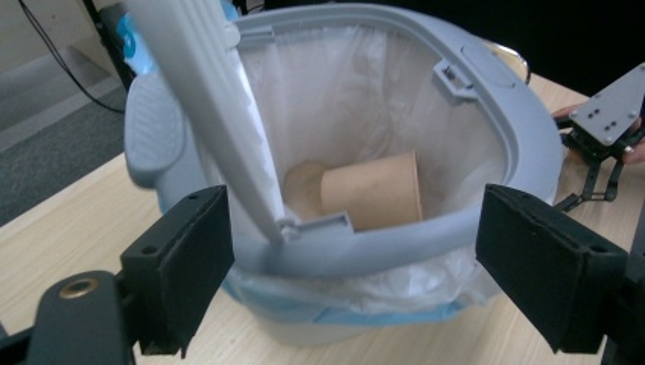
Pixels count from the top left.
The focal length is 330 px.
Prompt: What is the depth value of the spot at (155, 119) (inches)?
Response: ~6.3in

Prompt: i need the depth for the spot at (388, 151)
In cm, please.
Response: ~33.8cm

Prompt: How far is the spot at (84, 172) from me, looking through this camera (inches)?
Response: ~47.4in

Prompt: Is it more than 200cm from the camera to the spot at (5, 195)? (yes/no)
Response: No

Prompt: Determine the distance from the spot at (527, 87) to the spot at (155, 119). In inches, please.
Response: ~8.1in

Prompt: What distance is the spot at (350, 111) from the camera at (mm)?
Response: ~315mm

